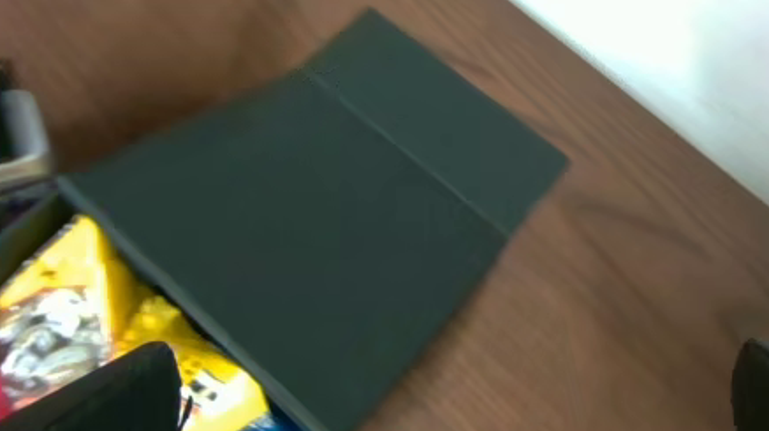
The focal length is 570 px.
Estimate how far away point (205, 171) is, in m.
0.341
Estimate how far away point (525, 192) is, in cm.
40.9
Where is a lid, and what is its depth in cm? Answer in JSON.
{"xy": [317, 211], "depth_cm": 35.3}
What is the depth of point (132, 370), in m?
0.084
